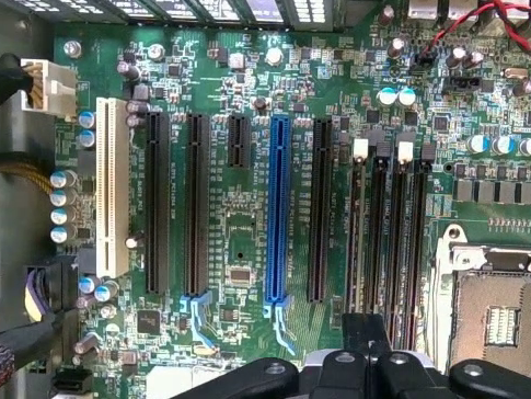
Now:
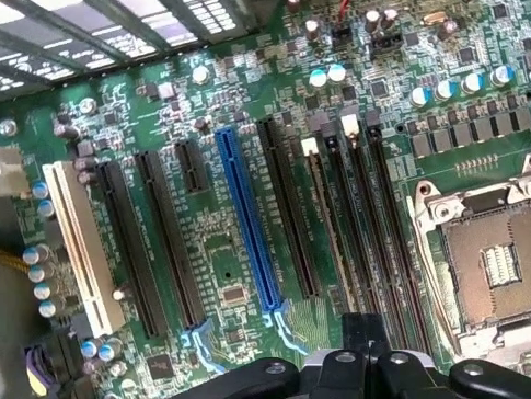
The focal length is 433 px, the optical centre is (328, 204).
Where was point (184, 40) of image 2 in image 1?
[270, 17]
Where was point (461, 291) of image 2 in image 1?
[457, 338]
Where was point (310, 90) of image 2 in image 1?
[374, 104]
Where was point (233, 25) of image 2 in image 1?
[323, 19]
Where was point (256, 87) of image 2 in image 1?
[324, 84]
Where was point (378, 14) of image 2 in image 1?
[464, 53]
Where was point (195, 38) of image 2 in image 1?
[281, 20]
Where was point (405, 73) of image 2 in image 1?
[470, 117]
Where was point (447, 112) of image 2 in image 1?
[498, 166]
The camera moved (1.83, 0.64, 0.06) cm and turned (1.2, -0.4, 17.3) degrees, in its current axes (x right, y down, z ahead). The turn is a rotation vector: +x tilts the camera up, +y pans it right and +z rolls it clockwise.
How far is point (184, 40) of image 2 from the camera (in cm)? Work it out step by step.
In image 1: (270, 17)
Lens distortion: small
Without the rotation = (270, 17) rotated by (-1.2, 0.4, -17.3) degrees = (222, 53)
Disparity in x = 222 - 184 = 38 px
Pixels from centre = 222 - 328 = -106 px
Depth = (focal length × move right - pixels from centre × move ahead) / disparity = (433 × 1.83 - (-106) × 0.06) / 38 = (792.39 - (-6.36)) / 38 = 798.75 / 38 = 21.0 cm
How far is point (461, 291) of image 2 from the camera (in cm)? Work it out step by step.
In image 1: (457, 338)
Lens distortion: small
Without the rotation = (457, 338) rotated by (-1.2, 0.4, -17.3) degrees = (497, 303)
Disparity in x = 497 - 461 = 36 px
Pixels from centre = 497 - 328 = 169 px
Depth = (focal length × move right - pixels from centre × move ahead) / disparity = (433 × 1.83 - 169 × 0.06) / 36 = (792.39 - 10.14) / 36 = 782.25 / 36 = 21.7 cm
